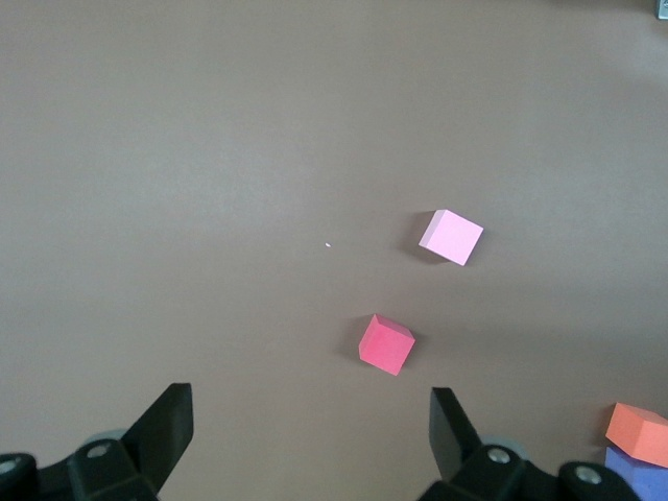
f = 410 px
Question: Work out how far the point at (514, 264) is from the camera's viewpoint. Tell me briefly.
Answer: Close to 63 centimetres.

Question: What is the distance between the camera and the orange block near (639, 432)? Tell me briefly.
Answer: Somewhere near 60 centimetres.

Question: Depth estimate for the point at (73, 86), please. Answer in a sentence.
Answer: It's roughly 63 centimetres from the lens.

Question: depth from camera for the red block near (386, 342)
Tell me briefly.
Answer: 58 centimetres or so.

